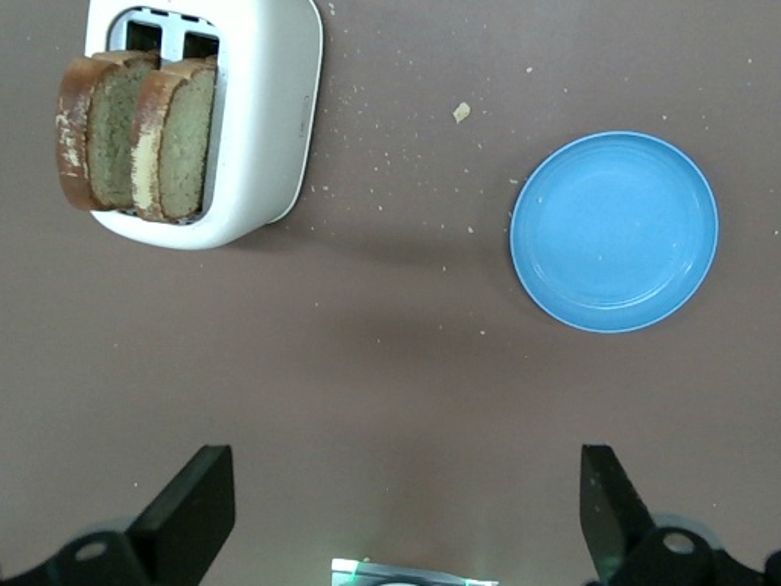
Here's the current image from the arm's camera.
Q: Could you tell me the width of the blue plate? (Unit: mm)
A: 200 millimetres
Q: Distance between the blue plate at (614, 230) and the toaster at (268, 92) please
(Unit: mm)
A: 348 millimetres
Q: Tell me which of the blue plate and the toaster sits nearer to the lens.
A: The toaster
